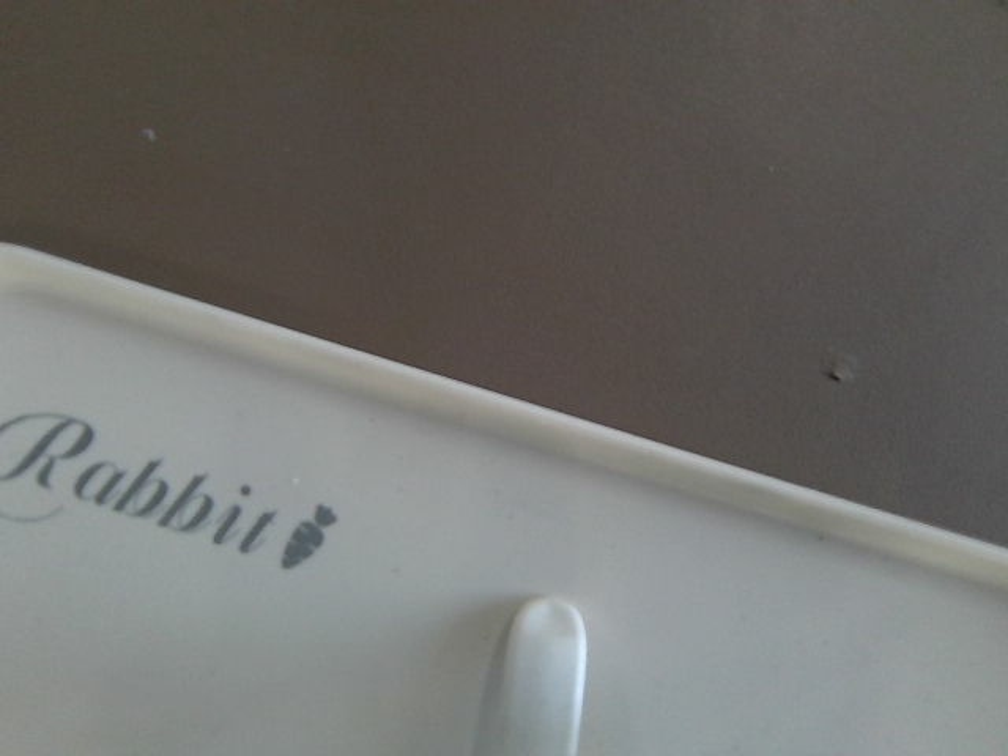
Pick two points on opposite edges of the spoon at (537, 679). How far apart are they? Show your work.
Real size ≈ 2.1 cm
Endpoints: (491, 673), (584, 686)
Size in the image = sqrt((584 - 491)^2 + (686 - 673)^2) = 94 px
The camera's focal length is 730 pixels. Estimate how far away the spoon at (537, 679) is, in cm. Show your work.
Distance = focal length * real size / size in the image = 730 * 2.1 / 94 = 16.3 cm
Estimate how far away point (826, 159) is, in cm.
16.8
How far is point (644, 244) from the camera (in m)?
0.170
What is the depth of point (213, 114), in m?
0.175
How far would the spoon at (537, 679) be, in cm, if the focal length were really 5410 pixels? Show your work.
Distance = focal length * real size / size in the image = 5410 * 2.1 / 94 = 120.9 cm
